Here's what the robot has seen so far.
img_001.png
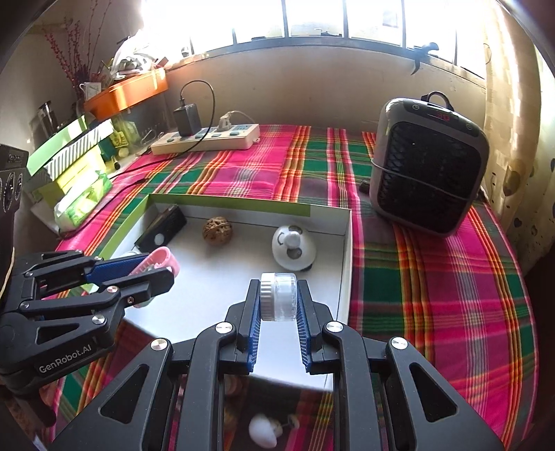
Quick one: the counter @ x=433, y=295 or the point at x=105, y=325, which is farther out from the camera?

the counter @ x=433, y=295

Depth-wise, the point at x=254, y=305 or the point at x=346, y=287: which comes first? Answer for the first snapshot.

the point at x=254, y=305

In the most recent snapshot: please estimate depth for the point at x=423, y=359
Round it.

around 5 cm

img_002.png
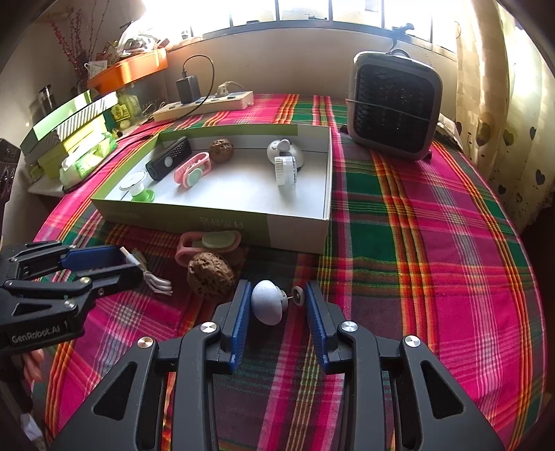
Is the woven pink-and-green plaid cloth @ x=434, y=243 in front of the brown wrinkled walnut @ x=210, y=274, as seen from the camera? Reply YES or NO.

NO

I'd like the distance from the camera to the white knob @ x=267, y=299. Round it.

around 10 cm

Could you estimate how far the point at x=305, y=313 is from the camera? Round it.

around 12 cm

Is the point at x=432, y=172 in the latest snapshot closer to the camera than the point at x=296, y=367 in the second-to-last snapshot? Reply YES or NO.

NO

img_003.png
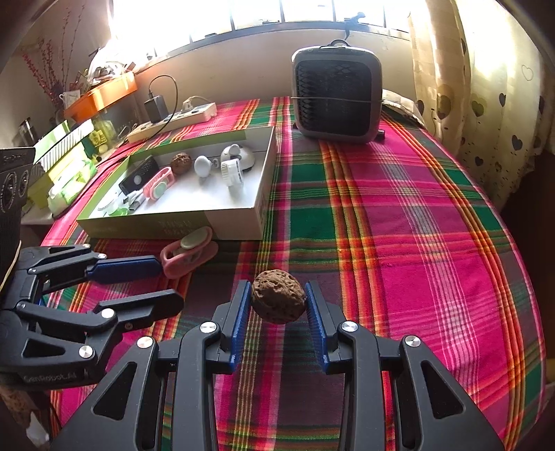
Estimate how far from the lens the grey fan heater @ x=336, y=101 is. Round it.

around 21 cm

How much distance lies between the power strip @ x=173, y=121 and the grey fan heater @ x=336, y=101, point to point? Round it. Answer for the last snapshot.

around 37 cm

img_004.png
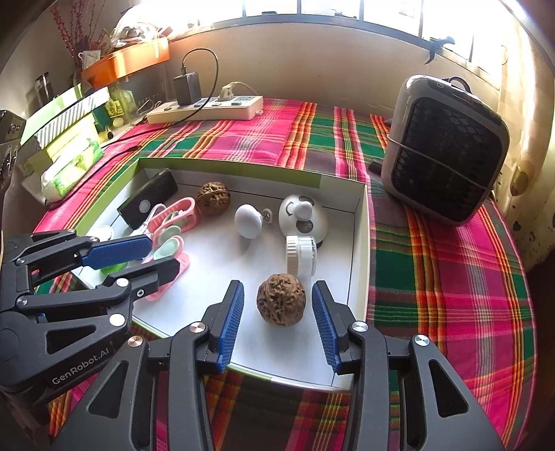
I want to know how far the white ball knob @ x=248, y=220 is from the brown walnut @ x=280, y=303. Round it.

around 7 cm

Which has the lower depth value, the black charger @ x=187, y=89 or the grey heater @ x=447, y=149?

the grey heater

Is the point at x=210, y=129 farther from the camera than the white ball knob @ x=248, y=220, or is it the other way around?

the point at x=210, y=129

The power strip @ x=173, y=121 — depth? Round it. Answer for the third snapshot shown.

around 40 cm

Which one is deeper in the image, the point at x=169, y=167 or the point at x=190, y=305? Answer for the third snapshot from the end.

the point at x=169, y=167

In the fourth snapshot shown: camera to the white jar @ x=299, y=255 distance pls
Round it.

around 13 cm

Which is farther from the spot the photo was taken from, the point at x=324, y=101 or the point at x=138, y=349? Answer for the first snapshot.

the point at x=324, y=101

